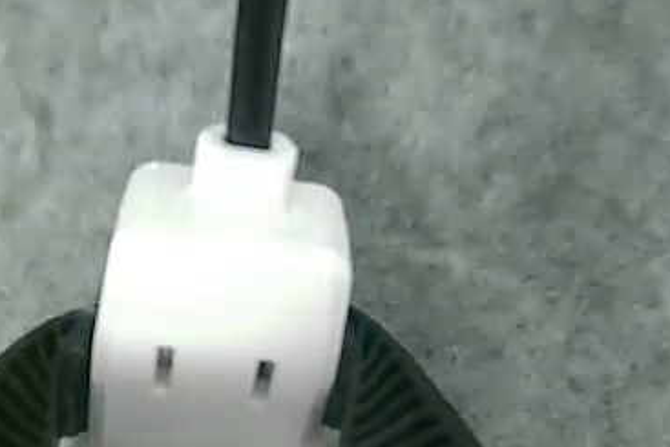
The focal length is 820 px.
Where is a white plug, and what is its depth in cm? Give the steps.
Pixel: (185, 371)
Edge pixels: (92, 364), (324, 403)
Size in the image = √((324 − 92)² + (403 − 364)²) = 235 px
True size ≈ 3.2 cm
Distance from the camera = focal length × true size ÷ size in the image = 820 × 3.2 ÷ 235 = 11.2 cm
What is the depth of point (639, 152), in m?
0.14
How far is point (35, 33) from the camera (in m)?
0.12
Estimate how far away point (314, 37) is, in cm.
13.1
